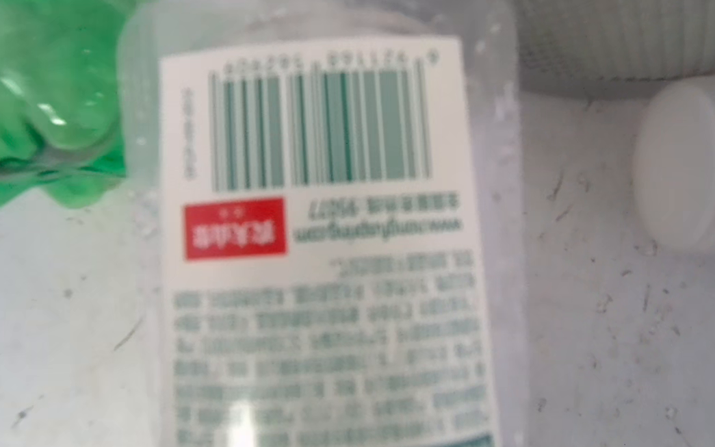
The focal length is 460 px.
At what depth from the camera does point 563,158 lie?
0.13 meters

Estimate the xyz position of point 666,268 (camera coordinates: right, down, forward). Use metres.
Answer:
(0.087, 0.011, 0.133)

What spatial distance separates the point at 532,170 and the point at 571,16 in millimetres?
50

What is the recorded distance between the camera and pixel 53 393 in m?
0.14

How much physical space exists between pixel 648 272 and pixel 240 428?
0.410 ft

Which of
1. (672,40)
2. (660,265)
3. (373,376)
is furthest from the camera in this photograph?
(660,265)

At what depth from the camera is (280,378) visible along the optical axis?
52mm

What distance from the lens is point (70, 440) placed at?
138 mm

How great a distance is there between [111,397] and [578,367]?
0.441 feet

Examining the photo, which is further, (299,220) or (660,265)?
(660,265)

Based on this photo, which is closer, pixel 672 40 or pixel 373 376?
pixel 373 376

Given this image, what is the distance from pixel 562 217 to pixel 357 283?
101 mm

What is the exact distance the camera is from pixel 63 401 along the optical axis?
5.44 inches

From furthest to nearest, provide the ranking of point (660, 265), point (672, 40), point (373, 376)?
1. point (660, 265)
2. point (672, 40)
3. point (373, 376)

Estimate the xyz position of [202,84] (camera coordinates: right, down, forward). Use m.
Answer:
(-0.019, -0.016, 0.054)

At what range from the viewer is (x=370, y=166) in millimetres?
54

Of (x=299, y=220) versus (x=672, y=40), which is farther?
(x=672, y=40)

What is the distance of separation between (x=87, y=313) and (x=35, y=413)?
31mm

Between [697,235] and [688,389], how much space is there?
49 millimetres

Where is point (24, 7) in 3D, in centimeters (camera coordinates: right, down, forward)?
(-6.7, -4.1, 8.8)

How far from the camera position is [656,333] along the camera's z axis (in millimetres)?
132

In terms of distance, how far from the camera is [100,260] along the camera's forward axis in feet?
0.46

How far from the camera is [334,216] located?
5.3cm
